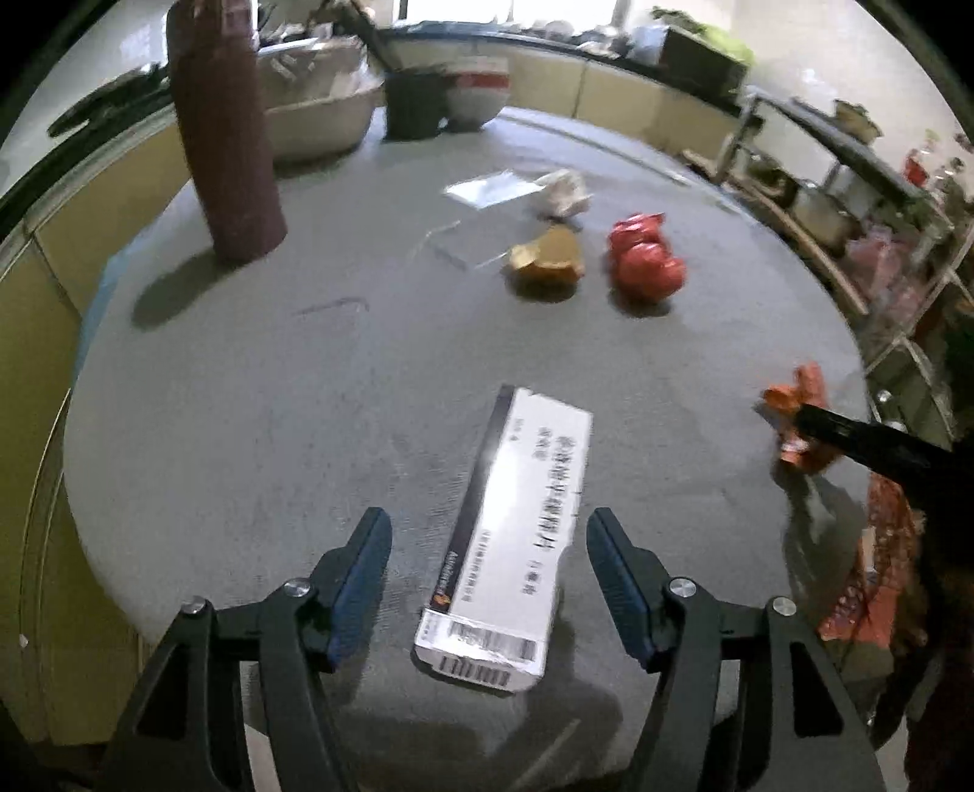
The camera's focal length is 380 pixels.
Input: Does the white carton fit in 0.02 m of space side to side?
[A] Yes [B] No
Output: [B] No
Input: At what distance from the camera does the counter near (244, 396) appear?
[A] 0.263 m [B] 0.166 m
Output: [B] 0.166 m
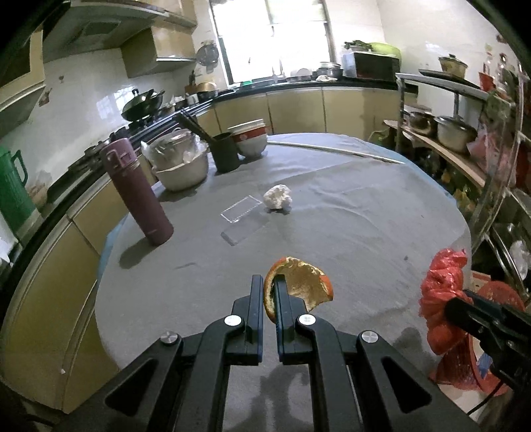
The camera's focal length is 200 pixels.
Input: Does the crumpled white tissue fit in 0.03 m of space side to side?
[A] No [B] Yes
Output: [A] No
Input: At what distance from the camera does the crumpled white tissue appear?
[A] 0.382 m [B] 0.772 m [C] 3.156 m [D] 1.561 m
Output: [A] 0.382 m
